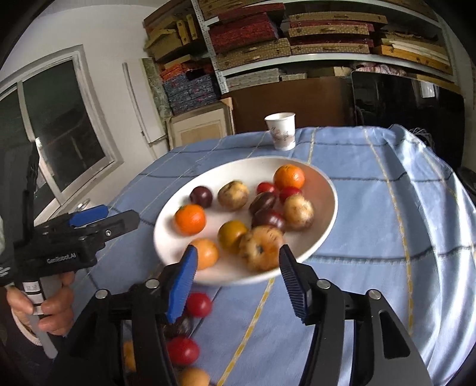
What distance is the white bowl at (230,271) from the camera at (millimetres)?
191 millimetres

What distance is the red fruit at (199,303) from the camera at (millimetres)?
156 millimetres

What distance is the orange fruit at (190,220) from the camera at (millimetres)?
239 millimetres

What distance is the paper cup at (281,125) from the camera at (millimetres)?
394 millimetres

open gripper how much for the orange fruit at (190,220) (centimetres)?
4.3 centimetres

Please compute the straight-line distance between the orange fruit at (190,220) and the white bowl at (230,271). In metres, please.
0.090 metres

